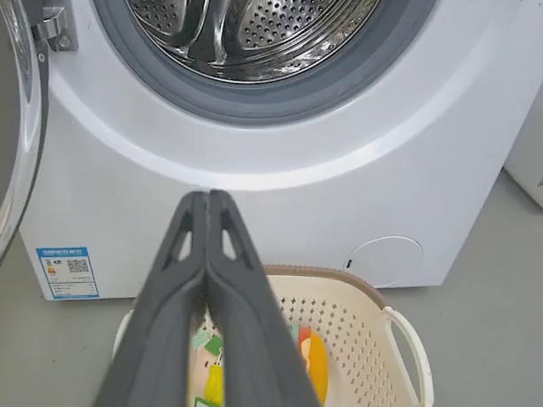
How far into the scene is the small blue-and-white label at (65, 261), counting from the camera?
About 59.4 cm.

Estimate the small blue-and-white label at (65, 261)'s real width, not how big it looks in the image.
The small blue-and-white label at (65, 261): about 7.0 cm.

